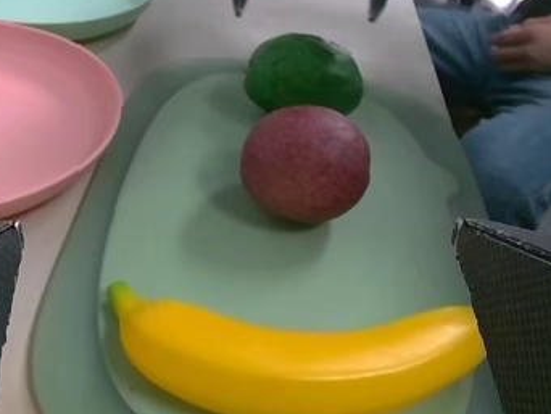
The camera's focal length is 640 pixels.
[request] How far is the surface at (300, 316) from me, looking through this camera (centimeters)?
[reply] It's roughly 27.9 cm from the lens.
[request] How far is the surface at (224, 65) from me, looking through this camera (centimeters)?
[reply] It's roughly 44.8 cm from the lens.
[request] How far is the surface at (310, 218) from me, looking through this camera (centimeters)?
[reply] It's roughly 32.2 cm from the lens.
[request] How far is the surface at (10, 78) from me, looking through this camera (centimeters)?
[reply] It's roughly 38.0 cm from the lens.
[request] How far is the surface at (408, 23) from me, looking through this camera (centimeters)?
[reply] It's roughly 57.6 cm from the lens.
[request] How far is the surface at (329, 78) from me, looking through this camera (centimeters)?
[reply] It's roughly 39.1 cm from the lens.
